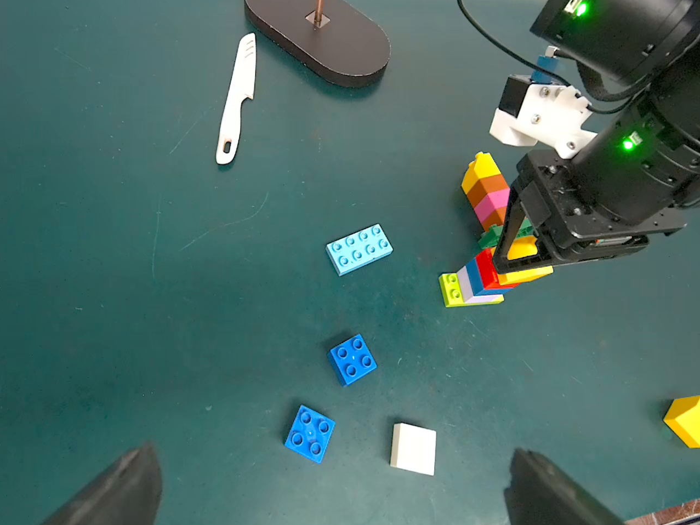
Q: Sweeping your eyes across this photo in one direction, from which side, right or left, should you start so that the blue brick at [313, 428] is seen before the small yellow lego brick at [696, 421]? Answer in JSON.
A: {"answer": "left"}
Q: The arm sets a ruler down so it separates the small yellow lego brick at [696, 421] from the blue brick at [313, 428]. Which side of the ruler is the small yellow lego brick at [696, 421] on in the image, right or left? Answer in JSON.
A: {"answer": "right"}
